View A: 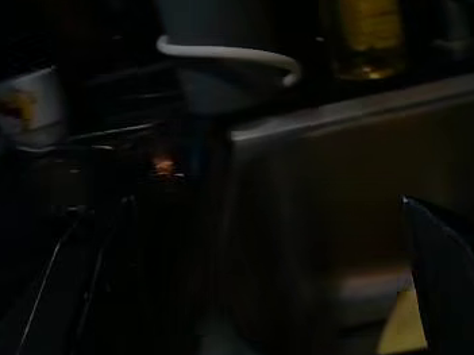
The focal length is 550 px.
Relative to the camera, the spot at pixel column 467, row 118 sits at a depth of 502 millimetres.
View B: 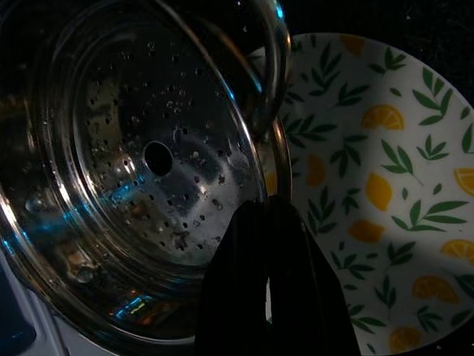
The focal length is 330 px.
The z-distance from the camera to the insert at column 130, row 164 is 200 millimetres.
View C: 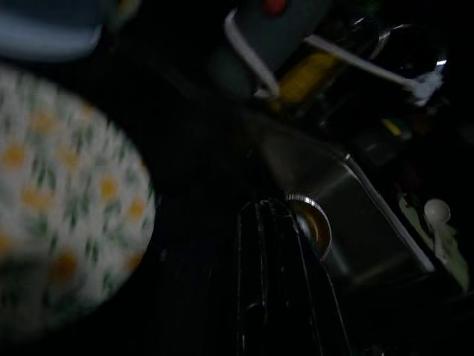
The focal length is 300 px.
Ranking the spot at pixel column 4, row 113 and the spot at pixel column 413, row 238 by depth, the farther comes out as the spot at pixel column 413, row 238.
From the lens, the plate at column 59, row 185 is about 198 millimetres away.
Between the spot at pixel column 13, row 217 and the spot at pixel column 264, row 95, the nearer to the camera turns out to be the spot at pixel column 13, row 217.
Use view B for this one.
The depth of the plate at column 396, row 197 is 162 millimetres.
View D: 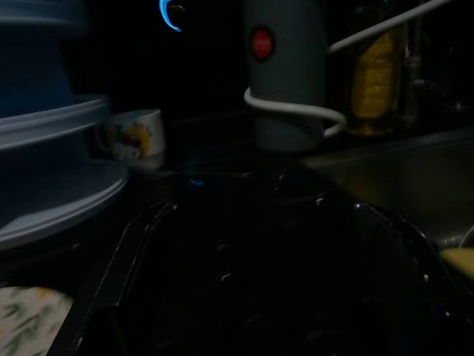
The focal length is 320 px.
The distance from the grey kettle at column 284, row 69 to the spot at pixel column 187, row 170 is 188 millimetres.
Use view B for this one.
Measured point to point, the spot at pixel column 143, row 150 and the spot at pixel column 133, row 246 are 62 millimetres apart.
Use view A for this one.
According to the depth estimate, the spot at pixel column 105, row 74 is 634 millimetres from the camera.
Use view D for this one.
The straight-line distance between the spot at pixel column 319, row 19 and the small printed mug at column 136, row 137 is 287 millimetres.
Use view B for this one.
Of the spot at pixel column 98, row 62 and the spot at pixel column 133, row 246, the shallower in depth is the spot at pixel column 98, row 62.
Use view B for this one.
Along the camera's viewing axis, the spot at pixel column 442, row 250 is 156 millimetres out.
